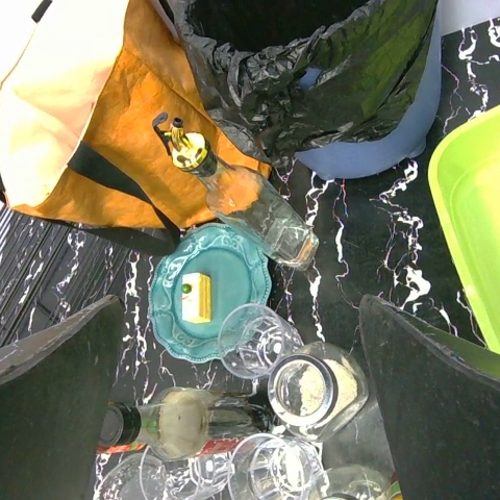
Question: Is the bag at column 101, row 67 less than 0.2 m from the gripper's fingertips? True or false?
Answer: false

